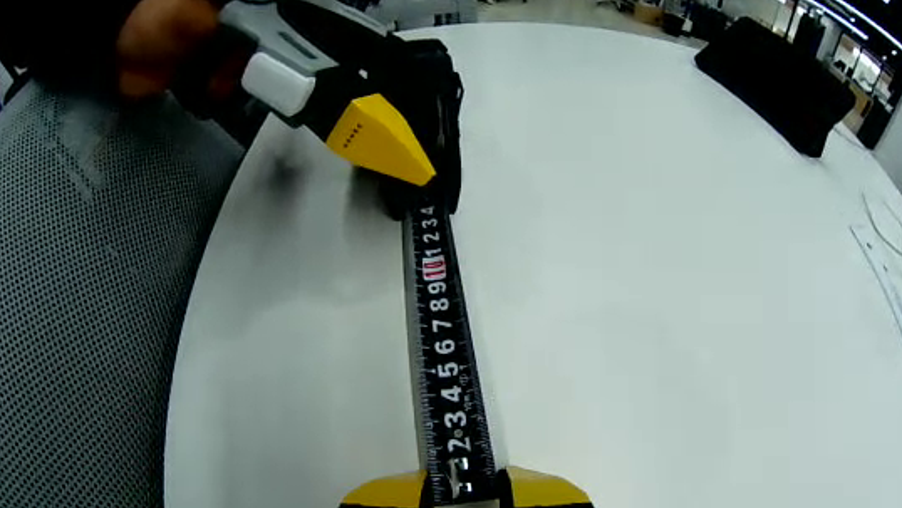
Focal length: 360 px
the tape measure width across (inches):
1
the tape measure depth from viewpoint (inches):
5
